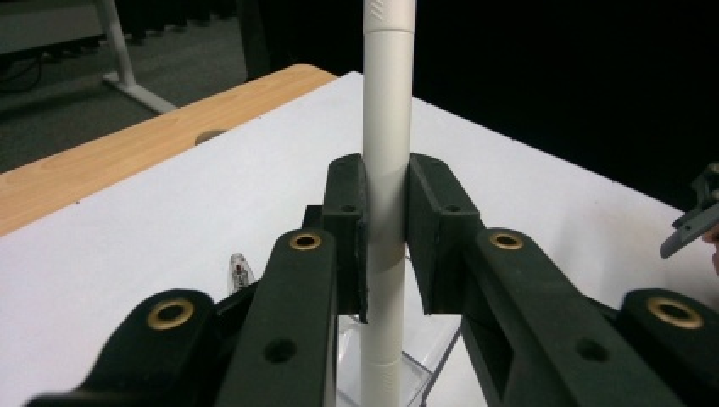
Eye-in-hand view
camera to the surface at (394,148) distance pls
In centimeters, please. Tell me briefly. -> The estimated depth of the surface at (394,148) from the camera is 10 centimeters.
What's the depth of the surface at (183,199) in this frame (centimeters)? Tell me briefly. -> The depth of the surface at (183,199) is 31 centimeters.
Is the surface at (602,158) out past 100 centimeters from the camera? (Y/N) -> N
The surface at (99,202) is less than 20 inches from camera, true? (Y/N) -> Y
